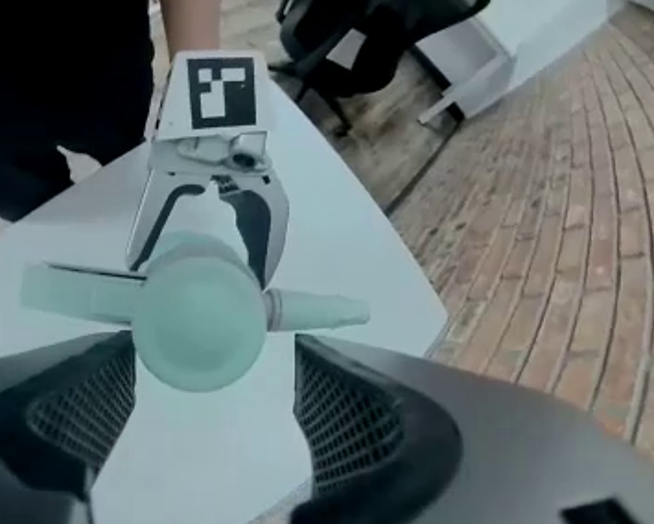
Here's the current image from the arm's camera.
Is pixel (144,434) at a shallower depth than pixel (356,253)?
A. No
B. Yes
B.
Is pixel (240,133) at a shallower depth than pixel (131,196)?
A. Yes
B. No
A.
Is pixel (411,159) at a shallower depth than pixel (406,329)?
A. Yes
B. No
B.
